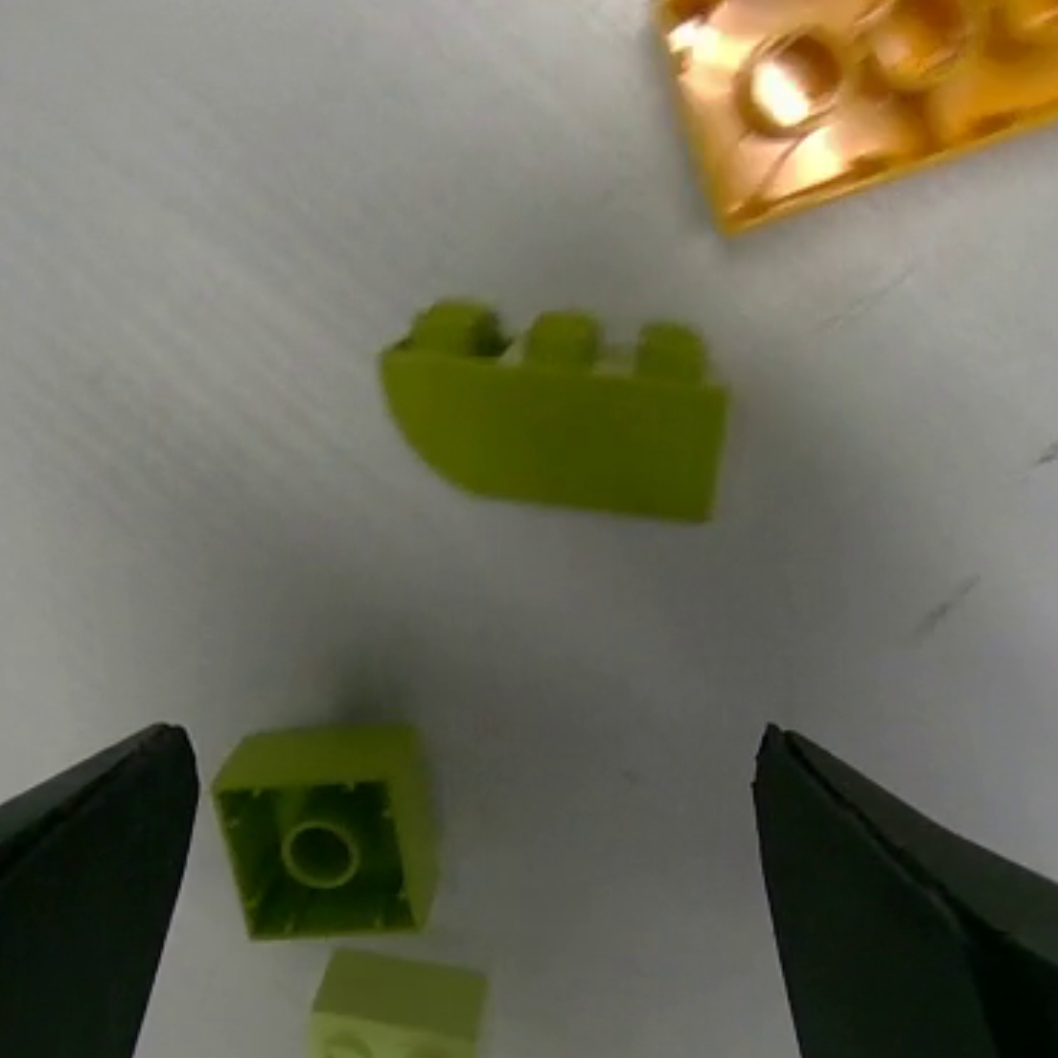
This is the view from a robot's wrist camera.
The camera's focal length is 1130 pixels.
Q1. Which way sideways should the upturned green brick seen at 326,832 move so that it sits halfway across the photo horizontally?
A1. Right.

Q2. Taking the orange brick seen at 930,53 as the reference, is the pale green brick seen at 395,1053 closer or farther from the camera's point of view?
A2. Farther.

Q3. Is the curved green brick seen at 564,412 less than 1 centimetre wide from edge to edge? (yes/no)
A3. No.

Q4. Which horizontal direction in the frame leads the pale green brick seen at 395,1053 to the orange brick seen at 930,53?
A4. Right.

Q5. I'm trying to figure out the layout here. Is the curved green brick seen at 564,412 on the left or the right of the pale green brick seen at 395,1053 in the photo?
A5. Right.

Q6. To get the upturned green brick seen at 326,832 onto the curved green brick seen at 564,412, is the required image direction down or up?
A6. Up.

